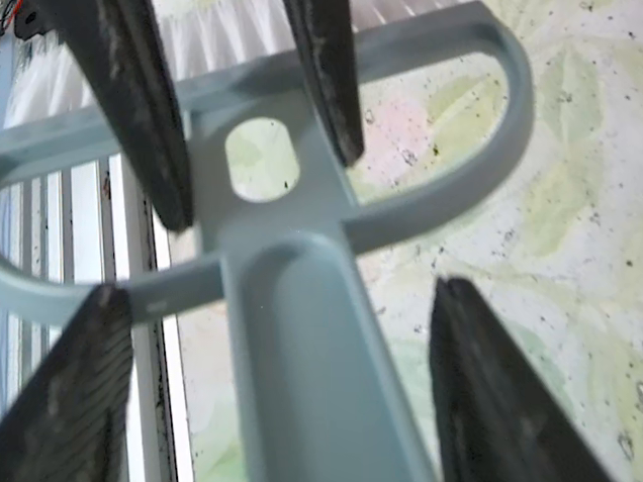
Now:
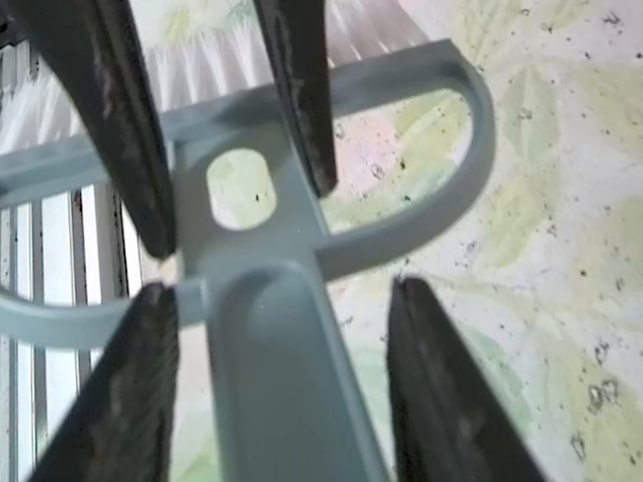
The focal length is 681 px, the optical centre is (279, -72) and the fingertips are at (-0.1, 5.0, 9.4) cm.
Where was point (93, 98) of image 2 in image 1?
[99, 57]
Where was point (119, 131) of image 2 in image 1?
[129, 95]
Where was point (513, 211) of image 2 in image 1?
[552, 198]
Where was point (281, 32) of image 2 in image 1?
out of view
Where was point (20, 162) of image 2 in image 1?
[30, 134]
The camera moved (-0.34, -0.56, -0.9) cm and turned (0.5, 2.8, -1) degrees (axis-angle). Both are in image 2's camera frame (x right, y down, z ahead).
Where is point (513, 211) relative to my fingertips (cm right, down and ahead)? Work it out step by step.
Same point in image 1: (552, 198)
Lens distortion: small
Without the rotation = (552, 198) rotated by (-0.5, -2.8, 1) degrees = (510, 204)
Shift in y = 204 - 211 = -7 px, too small to triangulate
Estimated depth: about 27.0 cm
Right of the camera: about 9.3 cm
Down from the camera: about 10.5 cm
From the fingertips = (right, down, depth) - fingertips = (9.3, 10.5, 27.0) - (-0.1, 5.0, 9.4) = (9.4, 5.5, 17.6) cm
Is that point where the fingertips would close? no
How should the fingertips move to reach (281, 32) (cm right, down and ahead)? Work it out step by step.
Same point in image 1: out of view, so can't triangulate
Estimated depth: about 11.2 cm
Right of the camera = (x - centre x) * depth / focal length = (281 - 279) * 11.2 / 681 = 0.0 cm
Down from the camera = (y - centre y) * depth / focal length = (32 - (-72)) * 11.2 / 681 = 1.7 cm
From the fingertips = (right, down, depth) - fingertips = (0.0, 1.7, 11.2) - (-0.1, 5.0, 9.4) = (0.1, -3.3, 1.8) cm
Is that point where the fingertips would close? no
